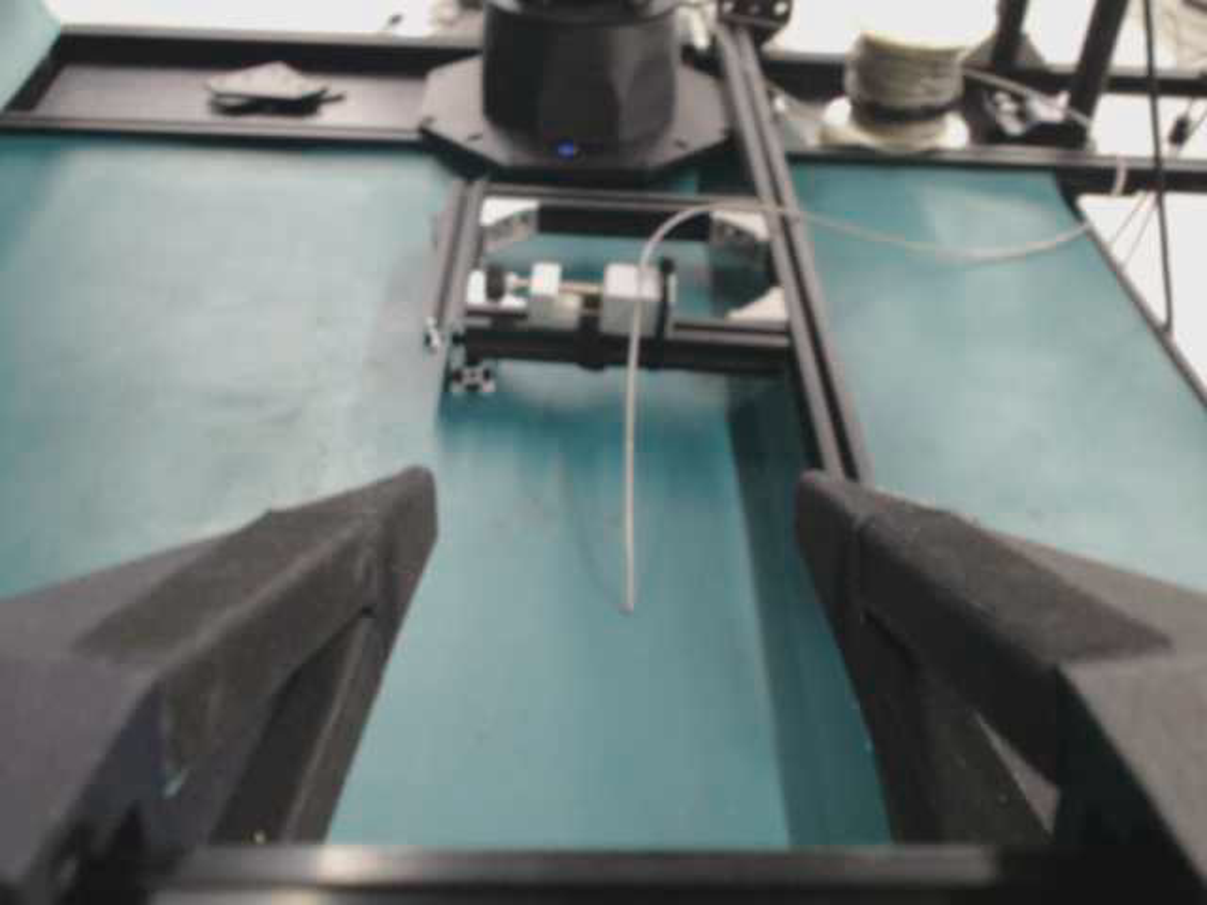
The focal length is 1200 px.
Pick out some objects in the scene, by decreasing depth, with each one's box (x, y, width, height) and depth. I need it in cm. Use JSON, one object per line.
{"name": "white wire spool", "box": [822, 4, 162, 149], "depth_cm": 82.2}
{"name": "white cable", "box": [803, 211, 287, 53], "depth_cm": 70.9}
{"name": "white cable", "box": [622, 200, 176, 413], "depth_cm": 57.4}

